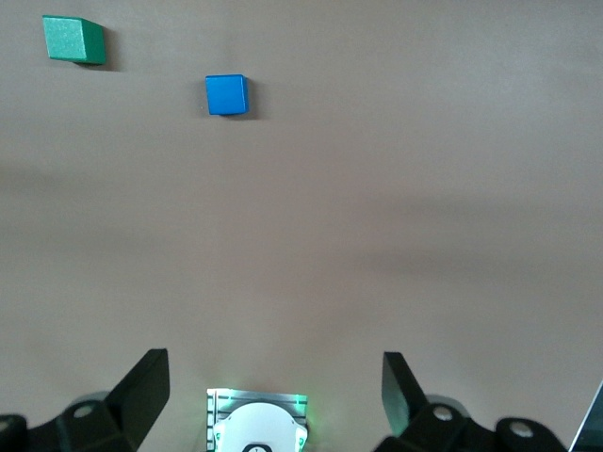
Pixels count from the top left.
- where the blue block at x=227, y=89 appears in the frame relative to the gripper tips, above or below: Above
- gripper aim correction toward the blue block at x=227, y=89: Left 0.087 m, up 0.204 m
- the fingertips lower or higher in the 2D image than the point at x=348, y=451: Higher
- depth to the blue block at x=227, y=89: 0.482 m
